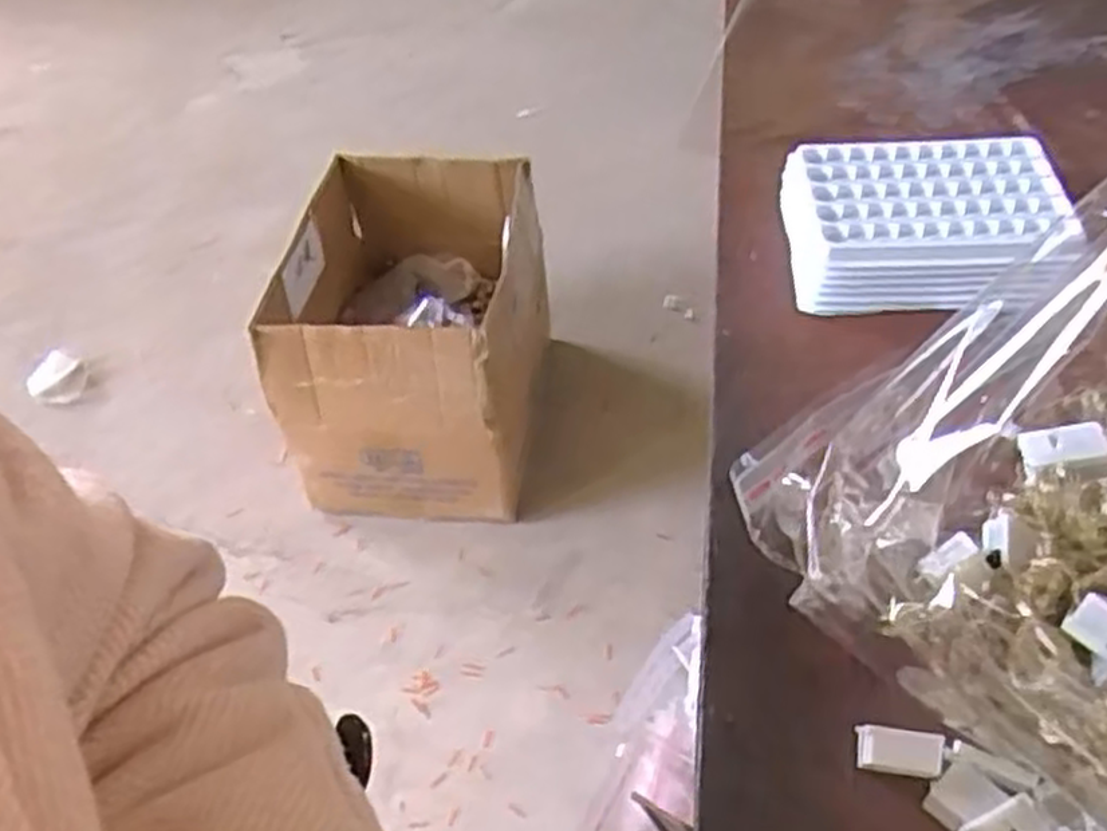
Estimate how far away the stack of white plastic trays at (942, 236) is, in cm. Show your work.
Opposite edges: (782, 222), (1072, 213)
Actual size ≈ 14.3 cm
Size in pixels = √((1072 - 782)² + (222 - 213)²) = 290 px
Focal length ≈ 1000 px
Distance from the camera = focal length · actual size / size in pixels = 1000 · 14.3 / 290 = 49.3 cm
